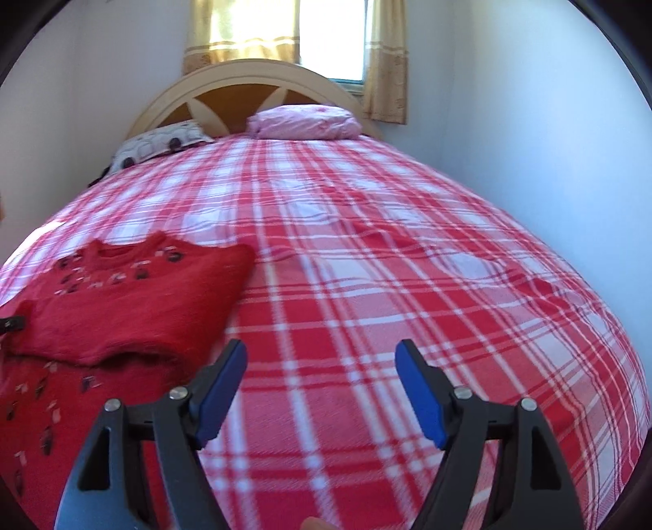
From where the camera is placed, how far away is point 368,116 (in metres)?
1.435

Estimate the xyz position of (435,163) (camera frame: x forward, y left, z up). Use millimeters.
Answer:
(1802, -996, 979)

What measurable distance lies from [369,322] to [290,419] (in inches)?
4.17

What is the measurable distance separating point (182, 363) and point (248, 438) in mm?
66

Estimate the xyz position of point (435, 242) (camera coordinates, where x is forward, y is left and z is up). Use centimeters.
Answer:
(33.7, -17.1, 5.2)

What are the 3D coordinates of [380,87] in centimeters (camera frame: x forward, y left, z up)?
(128.3, -41.9, 128.4)

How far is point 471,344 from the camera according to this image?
0.597ft

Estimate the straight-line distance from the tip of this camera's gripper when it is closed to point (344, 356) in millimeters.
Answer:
55

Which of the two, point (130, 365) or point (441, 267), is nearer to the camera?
point (130, 365)

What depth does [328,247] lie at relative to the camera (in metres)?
0.312

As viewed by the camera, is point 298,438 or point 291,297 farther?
point 291,297

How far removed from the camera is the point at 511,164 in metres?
1.094

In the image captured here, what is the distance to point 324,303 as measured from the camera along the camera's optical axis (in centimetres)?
22.6

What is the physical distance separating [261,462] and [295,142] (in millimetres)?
1131

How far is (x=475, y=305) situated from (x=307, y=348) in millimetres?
182

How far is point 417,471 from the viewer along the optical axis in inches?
4.03

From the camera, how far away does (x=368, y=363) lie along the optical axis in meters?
0.171

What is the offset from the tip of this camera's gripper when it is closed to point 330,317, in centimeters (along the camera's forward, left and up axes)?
(8.1, -0.9, 0.3)

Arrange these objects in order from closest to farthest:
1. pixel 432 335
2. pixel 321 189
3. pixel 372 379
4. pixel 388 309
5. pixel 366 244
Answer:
pixel 372 379, pixel 432 335, pixel 388 309, pixel 366 244, pixel 321 189

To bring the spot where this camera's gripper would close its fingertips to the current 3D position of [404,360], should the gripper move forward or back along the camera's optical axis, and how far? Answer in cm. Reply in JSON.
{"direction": "back", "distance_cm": 3.1}

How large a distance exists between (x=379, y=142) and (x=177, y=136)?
1.101 metres

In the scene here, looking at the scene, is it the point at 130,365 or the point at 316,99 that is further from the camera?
the point at 316,99

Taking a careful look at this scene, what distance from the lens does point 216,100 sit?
4.020ft

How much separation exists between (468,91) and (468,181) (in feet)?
2.449

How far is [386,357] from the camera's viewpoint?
0.175 m

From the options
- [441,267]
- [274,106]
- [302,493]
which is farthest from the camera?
[274,106]

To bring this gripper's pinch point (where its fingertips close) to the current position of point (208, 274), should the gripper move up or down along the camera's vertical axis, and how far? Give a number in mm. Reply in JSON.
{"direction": "up", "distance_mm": 40}
